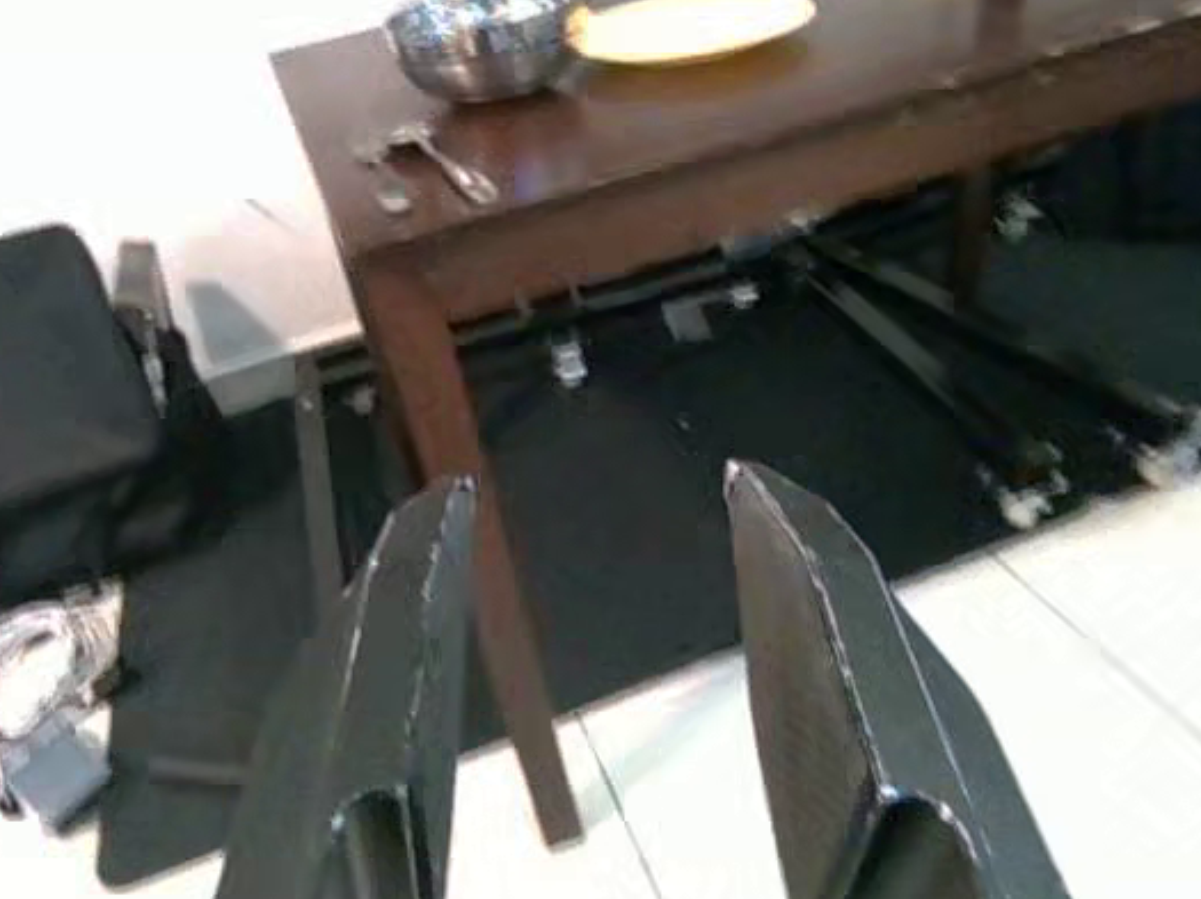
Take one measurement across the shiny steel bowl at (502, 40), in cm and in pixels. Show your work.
Real span ≈ 12.6 cm
Edge pixels: (400, 58), (567, 30)
Span in pixels = √((567 - 400)² + (58 - 30)²) = 169 px
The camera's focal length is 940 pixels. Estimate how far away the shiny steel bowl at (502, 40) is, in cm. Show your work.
Distance from the camera = focal length × real span / span in pixels = 940 × 12.6 / 169 = 70.1 cm
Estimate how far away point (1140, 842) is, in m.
0.797
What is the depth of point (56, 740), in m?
1.009
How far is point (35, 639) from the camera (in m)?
1.199
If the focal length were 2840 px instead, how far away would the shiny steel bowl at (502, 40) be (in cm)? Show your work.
Distance from the camera = focal length × real span / span in pixels = 2840 × 12.6 / 169 = 211.7 cm
